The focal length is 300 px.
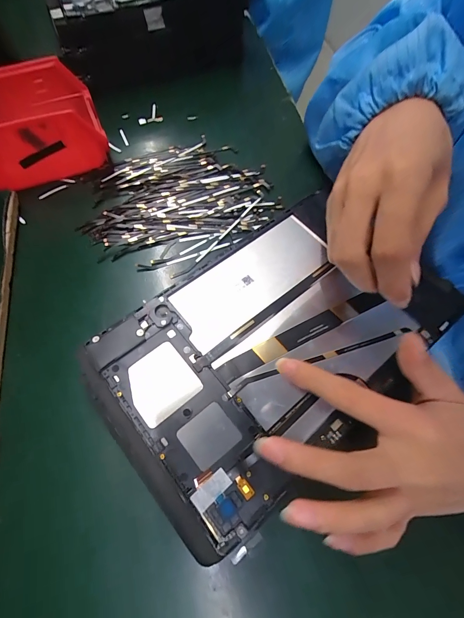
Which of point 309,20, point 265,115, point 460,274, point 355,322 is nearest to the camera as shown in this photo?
point 355,322

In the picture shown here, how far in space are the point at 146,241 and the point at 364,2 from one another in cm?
92.1

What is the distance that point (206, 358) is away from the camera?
198mm

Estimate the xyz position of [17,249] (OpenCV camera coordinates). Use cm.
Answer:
(-22.0, -6.1, 29.2)

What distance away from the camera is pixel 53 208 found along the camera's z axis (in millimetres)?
329

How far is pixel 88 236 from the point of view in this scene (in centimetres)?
30.6

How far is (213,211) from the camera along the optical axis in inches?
12.79

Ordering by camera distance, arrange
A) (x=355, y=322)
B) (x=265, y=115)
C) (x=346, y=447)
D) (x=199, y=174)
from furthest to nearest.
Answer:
(x=265, y=115), (x=199, y=174), (x=355, y=322), (x=346, y=447)

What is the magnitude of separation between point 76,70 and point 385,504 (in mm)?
549

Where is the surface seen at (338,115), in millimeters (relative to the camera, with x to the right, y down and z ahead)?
(77, -141, 231)

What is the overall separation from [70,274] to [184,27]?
0.36 m

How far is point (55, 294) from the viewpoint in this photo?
0.933 feet

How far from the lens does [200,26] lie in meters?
0.41

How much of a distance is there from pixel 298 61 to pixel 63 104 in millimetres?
635

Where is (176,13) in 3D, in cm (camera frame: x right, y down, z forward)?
(-7.0, -36.7, 38.0)

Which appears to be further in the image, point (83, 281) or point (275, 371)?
point (83, 281)

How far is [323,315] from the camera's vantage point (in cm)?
22.2

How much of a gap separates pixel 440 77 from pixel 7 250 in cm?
36.6

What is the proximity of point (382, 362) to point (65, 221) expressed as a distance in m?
0.33

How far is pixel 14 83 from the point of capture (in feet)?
1.06

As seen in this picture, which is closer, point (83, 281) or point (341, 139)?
point (341, 139)

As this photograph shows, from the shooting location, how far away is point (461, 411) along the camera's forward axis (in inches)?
7.21

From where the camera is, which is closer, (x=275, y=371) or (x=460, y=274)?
(x=275, y=371)
